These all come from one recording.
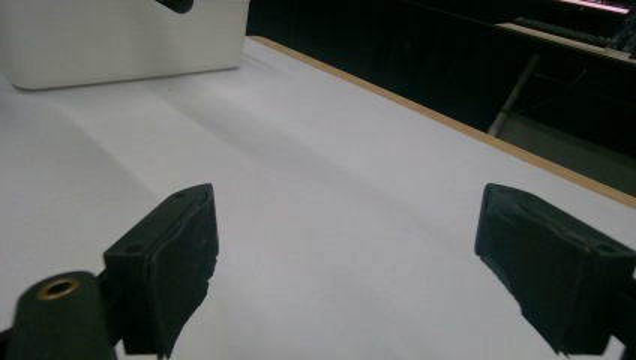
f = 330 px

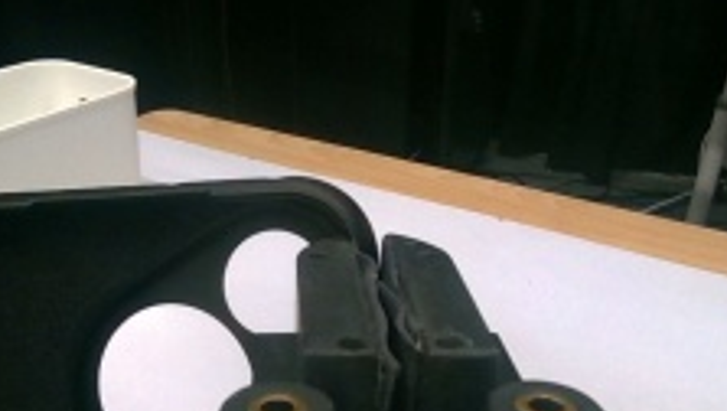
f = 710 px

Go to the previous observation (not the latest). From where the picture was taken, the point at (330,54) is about 160.6 cm away.
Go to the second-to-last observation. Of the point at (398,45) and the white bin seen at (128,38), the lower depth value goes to the white bin seen at (128,38).
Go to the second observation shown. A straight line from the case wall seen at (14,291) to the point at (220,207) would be 3.9 cm long.
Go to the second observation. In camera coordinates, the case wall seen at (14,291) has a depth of 11.8 cm.
